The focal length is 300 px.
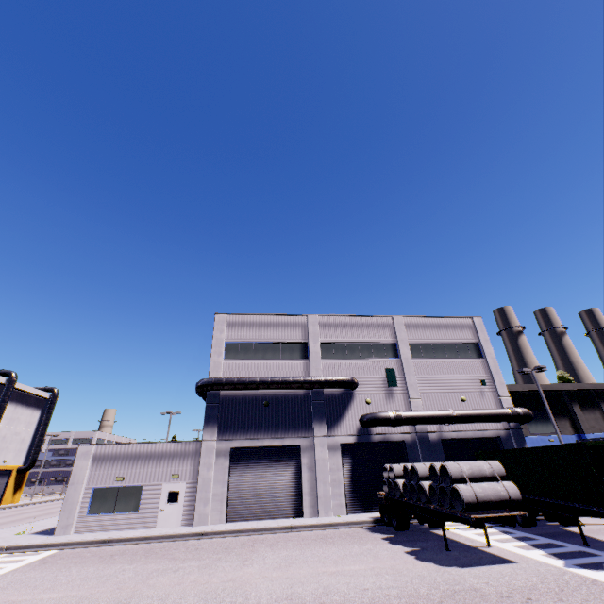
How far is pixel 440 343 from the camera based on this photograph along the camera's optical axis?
27.6m

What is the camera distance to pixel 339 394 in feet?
79.5

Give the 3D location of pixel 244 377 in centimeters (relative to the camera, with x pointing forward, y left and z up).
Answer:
(2297, 434, -578)

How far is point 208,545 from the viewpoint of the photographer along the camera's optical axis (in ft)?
49.5

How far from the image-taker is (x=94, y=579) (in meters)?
10.9

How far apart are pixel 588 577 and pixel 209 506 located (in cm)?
1866

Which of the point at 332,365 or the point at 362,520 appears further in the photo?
the point at 332,365

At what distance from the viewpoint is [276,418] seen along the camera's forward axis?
74.7 feet

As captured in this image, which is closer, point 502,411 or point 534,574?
point 534,574

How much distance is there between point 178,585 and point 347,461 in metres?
14.5

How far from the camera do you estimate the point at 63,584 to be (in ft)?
34.8

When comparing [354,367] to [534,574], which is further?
[354,367]

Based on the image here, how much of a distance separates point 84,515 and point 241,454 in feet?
32.4

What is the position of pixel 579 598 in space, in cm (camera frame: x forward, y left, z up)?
(773, -712, -760)

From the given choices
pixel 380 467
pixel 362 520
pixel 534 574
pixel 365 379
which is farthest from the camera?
pixel 365 379

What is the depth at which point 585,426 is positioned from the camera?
35594 millimetres

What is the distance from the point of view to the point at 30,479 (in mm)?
79750

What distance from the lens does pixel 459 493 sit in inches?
463

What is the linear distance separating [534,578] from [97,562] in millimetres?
16622

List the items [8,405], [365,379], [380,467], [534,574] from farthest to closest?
[8,405] → [365,379] → [380,467] → [534,574]

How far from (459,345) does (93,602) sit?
92.8ft

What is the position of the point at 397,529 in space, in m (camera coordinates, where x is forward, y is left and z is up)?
(15.91, -5.05, -12.00)

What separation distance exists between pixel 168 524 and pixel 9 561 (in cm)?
747
